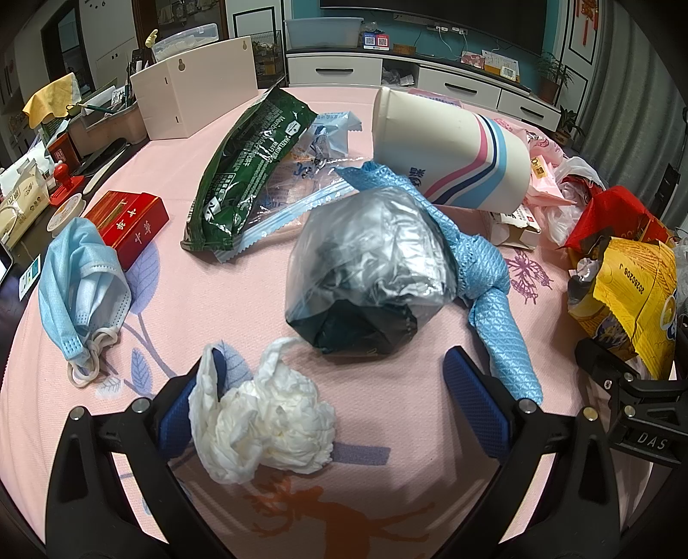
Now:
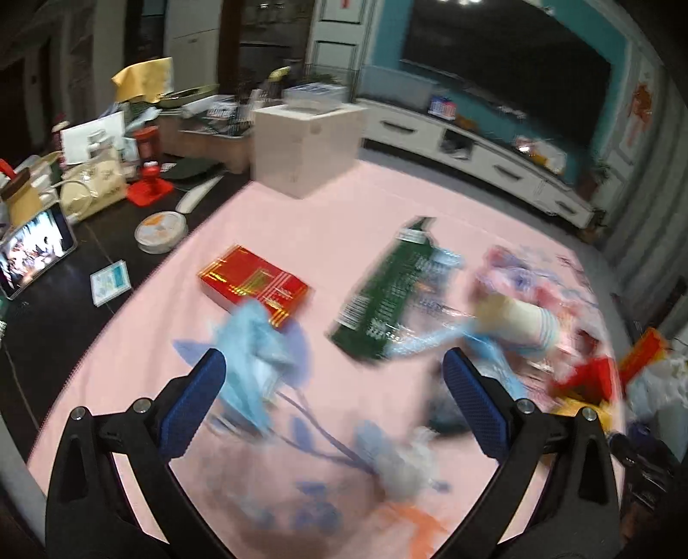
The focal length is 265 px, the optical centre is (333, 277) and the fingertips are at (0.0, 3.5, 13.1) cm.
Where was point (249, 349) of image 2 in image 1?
[67, 269]
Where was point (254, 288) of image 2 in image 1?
[110, 220]
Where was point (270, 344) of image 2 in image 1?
[89, 257]
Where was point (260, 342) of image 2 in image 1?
[82, 259]
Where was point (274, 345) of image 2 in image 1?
[93, 257]
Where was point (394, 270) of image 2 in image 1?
[243, 138]
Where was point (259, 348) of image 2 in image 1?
[81, 266]
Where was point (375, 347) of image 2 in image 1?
[221, 235]
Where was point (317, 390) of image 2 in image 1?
[158, 309]
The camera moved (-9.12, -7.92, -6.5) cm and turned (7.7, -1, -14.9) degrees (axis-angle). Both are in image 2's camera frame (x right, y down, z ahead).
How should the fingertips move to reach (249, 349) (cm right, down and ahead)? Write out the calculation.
Same point in image 1: (67, 269)
Lens distortion: too large to triangulate
Estimated depth ~ 15.8 cm
Right of the camera ~ -5.3 cm
Down from the camera ~ 4.6 cm
Offset = (right, down, depth) - fingertips = (-5.3, 4.6, 15.8) - (0.0, 3.5, 13.1) = (-5.3, 1.1, 2.7) cm
Is that point where the fingertips would close? no
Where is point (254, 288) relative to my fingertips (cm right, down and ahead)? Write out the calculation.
Same point in image 1: (110, 220)
Lens distortion: too large to triangulate
Estimated depth ~ 22.5 cm
Right of the camera ~ -6.9 cm
Down from the camera ~ 1.0 cm
Offset = (right, down, depth) - fingertips = (-6.9, 1.0, 22.5) - (0.0, 3.5, 13.1) = (-6.9, -2.5, 9.4) cm
Is that point where the fingertips would close? no
